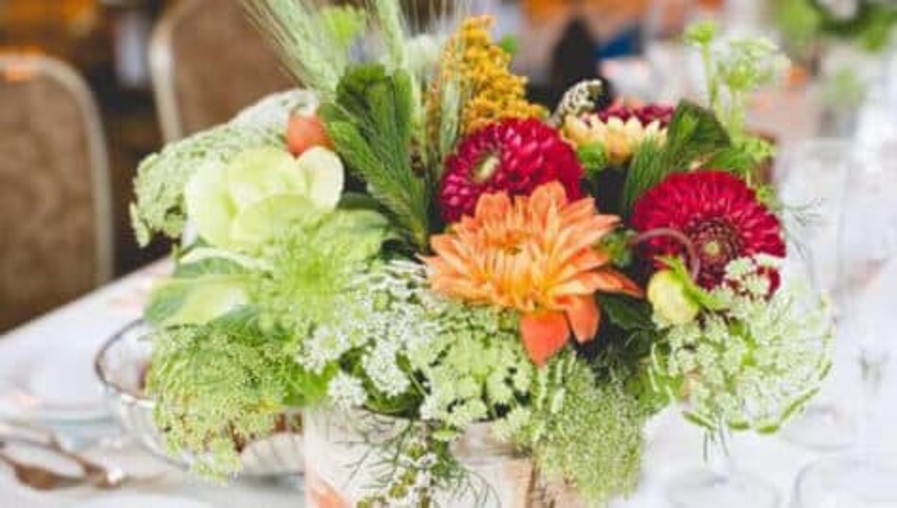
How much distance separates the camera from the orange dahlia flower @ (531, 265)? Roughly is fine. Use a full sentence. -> As far as I can tell, the orange dahlia flower @ (531, 265) is 39 in from the camera.
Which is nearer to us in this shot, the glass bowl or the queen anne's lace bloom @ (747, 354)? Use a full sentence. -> Between the queen anne's lace bloom @ (747, 354) and the glass bowl, the nearer to the camera turns out to be the queen anne's lace bloom.
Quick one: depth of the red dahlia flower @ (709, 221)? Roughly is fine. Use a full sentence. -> In camera coordinates, the red dahlia flower @ (709, 221) has a depth of 40 in.
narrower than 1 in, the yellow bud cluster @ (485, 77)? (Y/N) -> N.
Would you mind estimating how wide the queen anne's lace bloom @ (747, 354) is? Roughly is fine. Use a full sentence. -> The breadth of the queen anne's lace bloom @ (747, 354) is about 4 in.
